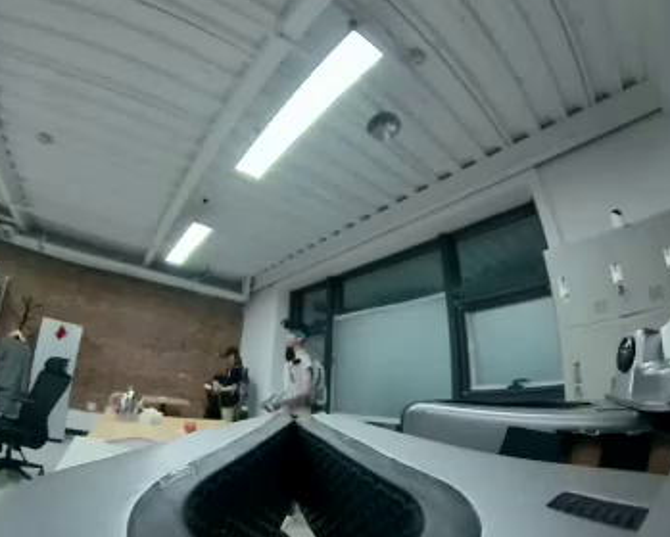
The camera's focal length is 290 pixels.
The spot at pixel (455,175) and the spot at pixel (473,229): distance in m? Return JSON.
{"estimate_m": 0.56}
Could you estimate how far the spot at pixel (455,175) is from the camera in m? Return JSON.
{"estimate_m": 2.44}
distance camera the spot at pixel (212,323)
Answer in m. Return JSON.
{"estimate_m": 4.58}
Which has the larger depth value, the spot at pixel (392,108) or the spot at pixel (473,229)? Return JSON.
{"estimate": "spot at pixel (473,229)"}
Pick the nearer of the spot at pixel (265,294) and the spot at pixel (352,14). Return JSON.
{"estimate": "spot at pixel (352,14)"}
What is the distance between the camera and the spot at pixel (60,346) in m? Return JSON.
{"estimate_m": 2.51}
